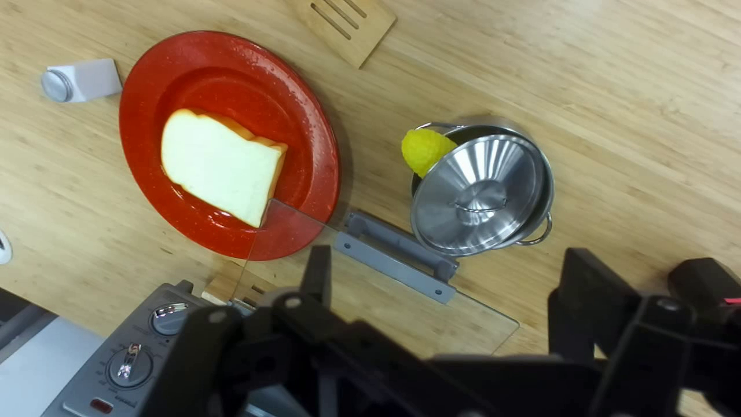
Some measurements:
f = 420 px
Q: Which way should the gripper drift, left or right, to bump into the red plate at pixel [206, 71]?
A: Left.
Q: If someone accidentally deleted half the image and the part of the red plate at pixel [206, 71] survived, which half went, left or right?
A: Right.
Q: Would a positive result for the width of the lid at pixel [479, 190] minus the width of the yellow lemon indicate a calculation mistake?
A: No.
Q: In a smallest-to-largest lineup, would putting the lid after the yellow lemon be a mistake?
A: No.
